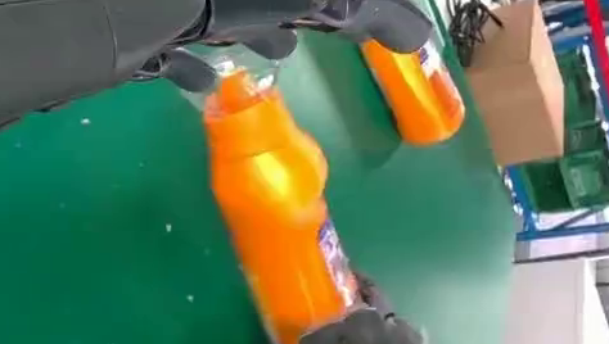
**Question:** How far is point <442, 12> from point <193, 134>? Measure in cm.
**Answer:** Somewhere around 57.3 centimeters.

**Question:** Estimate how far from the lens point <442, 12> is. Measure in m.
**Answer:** The depth is 0.832 meters.

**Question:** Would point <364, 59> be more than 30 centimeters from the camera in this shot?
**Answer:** yep

